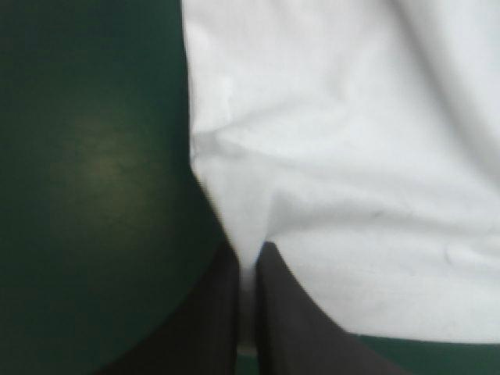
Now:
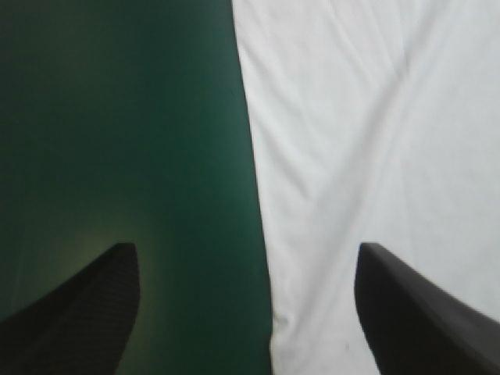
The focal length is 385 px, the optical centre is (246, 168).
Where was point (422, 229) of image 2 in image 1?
[497, 217]
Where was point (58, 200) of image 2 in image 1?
out of view
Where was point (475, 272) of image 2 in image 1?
out of view
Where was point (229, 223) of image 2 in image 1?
[139, 249]
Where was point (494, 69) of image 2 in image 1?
out of view
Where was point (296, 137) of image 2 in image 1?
[238, 69]
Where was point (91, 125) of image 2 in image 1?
out of view
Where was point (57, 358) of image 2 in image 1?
on the gripper
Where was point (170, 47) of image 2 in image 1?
out of view
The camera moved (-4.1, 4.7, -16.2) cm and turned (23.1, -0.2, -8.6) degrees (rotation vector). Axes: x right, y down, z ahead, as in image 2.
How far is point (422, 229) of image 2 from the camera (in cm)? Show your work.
Same point in image 1: (497, 217)
Lens distortion: small
With the camera's turn undone = (497, 217) rotated by (-23.1, 0.2, 8.6) degrees = (518, 441)
Shift in y = 441 - 229 = 212 px
Pixels from centre = 441 - 168 = 273 px
Depth = (focal length · move down - pixels from centre · move ahead) / shift = (385 · 4.7 - 273 · (-16.2)) / 212 = (1809.5 - (-4422.6)) / 212 = 6232.1 / 212 = 29.4 cm
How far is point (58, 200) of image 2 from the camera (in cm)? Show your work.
Same point in image 1: out of view, so can't triangulate
Depth ≈ 31.0 cm
